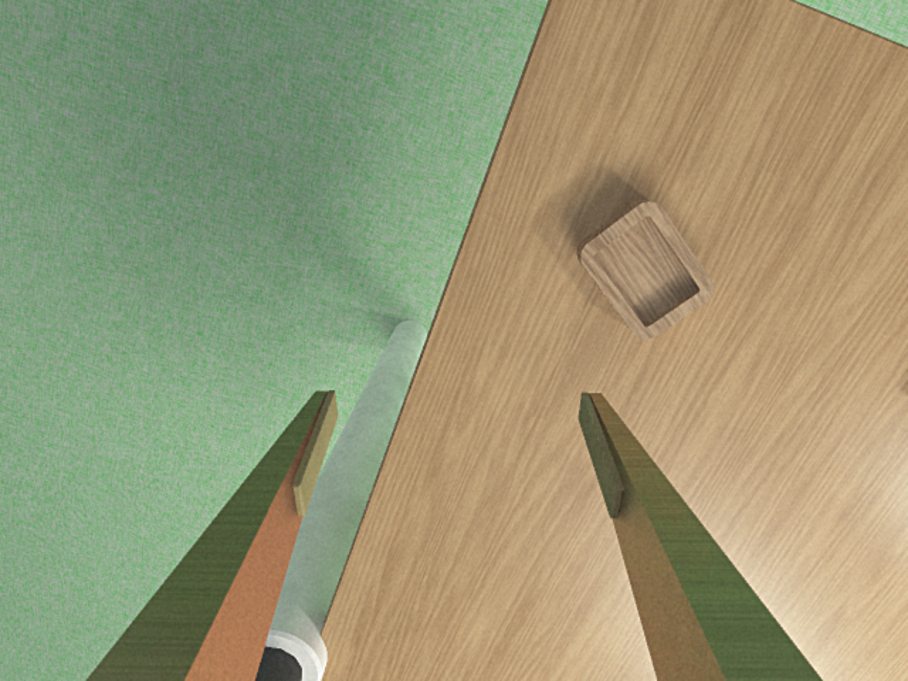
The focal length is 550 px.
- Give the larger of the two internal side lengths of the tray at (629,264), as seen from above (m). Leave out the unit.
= 0.065
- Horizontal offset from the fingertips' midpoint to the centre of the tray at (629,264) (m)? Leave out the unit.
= 0.117
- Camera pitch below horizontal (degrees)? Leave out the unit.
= 71
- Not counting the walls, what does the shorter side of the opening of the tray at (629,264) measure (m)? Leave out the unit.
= 0.044
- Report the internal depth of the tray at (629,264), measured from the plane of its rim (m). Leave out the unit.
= 0.008
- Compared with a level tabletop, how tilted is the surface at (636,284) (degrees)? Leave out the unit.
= 0
